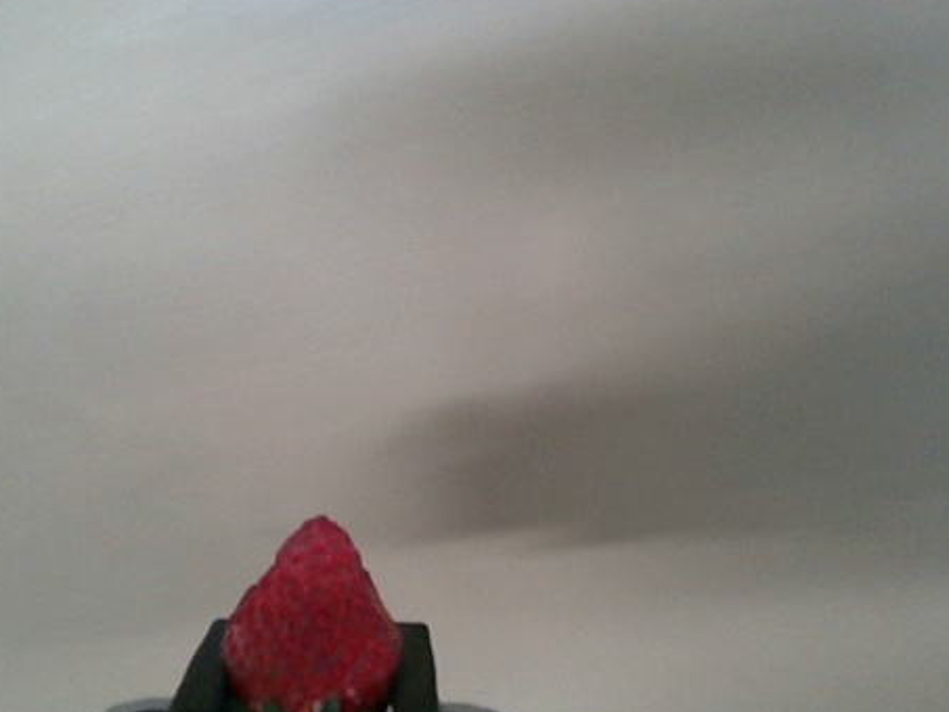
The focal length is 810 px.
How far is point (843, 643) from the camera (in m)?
0.219
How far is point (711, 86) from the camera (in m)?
0.172
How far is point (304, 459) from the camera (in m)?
0.224
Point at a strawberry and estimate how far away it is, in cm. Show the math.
Position in the image: (313, 641)
Endpoints: (233, 692), (387, 611)
Apparent size = √((387 − 233)² + (692 − 611)²) = 174 px
Actual size ≈ 2.9 cm
Distance from the camera = focal length × actual size / apparent size = 810 × 2.9 / 174 = 13.5 cm
